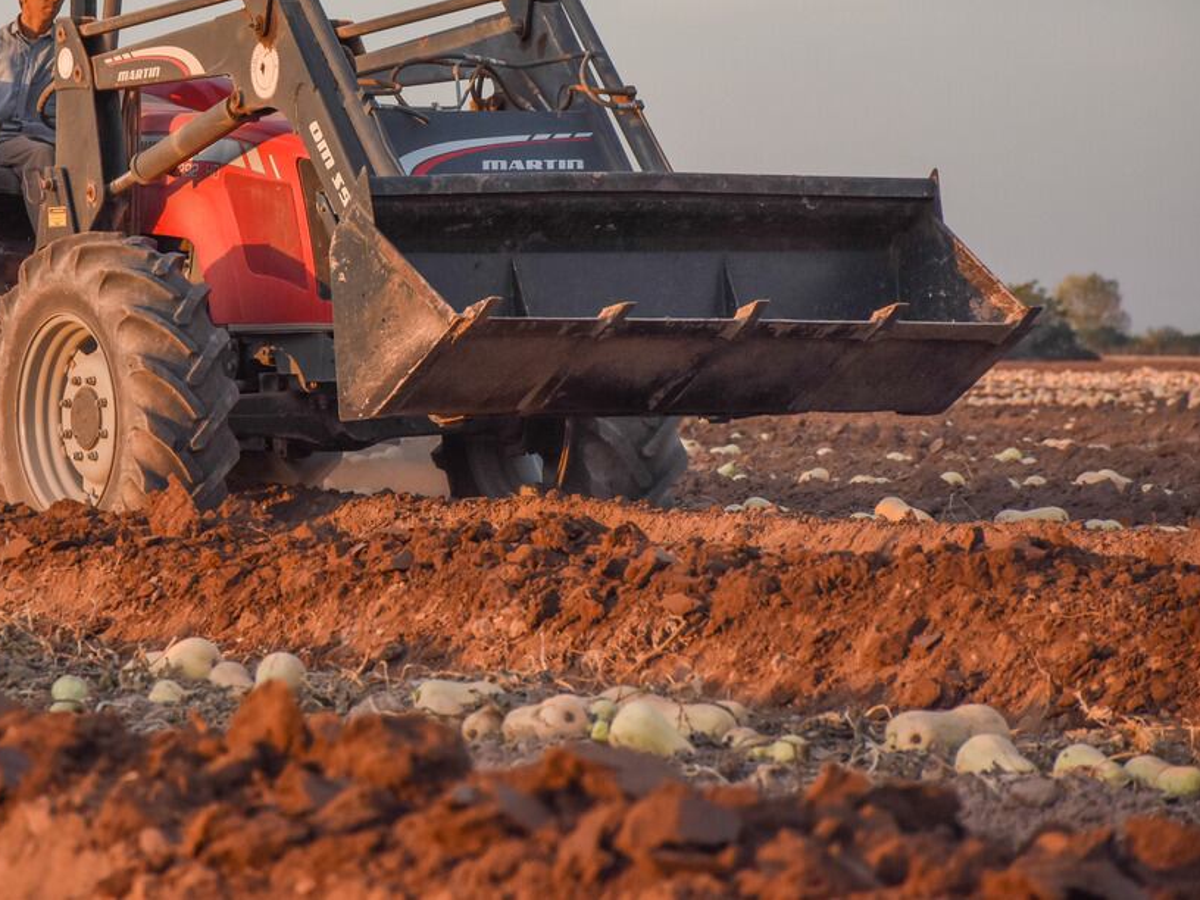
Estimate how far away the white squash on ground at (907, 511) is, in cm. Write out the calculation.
Opposite edges: (873, 515), (929, 514)
Real size: about 22.9 cm
Size in the image = sqrt((929 - 873)^2 + (515 - 514)^2) = 56 px
Focal length: about 4500 px
Distance from the camera = focal length * real size / size in the image = 4500 * 22.9 / 56 = 1840.2 cm
